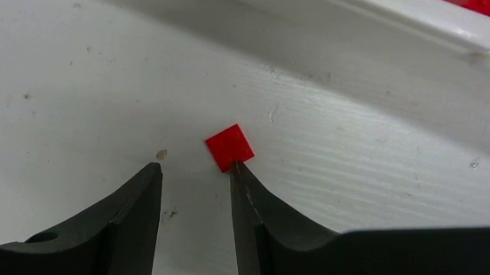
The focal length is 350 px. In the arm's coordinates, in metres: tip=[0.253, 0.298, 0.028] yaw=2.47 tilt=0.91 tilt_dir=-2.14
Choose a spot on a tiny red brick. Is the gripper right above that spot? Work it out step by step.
Tiny red brick: pixel (228, 147)
Where the gripper would land: (197, 168)
Gap right in the picture: about 0.014 m
Gap up in the picture: about 0.008 m
Picture right, in the arm's axes = (cos(yaw), sin(yaw)) = (cos(2.47), sin(2.47)) = (-0.783, 0.622)
Picture up, in the arm's axes = (-sin(yaw), cos(yaw)) = (-0.622, -0.783)
Move = gap right * picture right + gap up * picture up = 0.014 * (-0.783, 0.622) + 0.008 * (-0.622, -0.783) = (-0.016, 0.002) m
New position = tip + move = (0.253, 0.298) + (-0.016, 0.002) = (0.237, 0.300) m
Length of the move = sqrt((-0.016)^2 + 0.002^2) = 0.016 m
Lined up (within 0.02 m)? 0.016 < 0.02, so yes
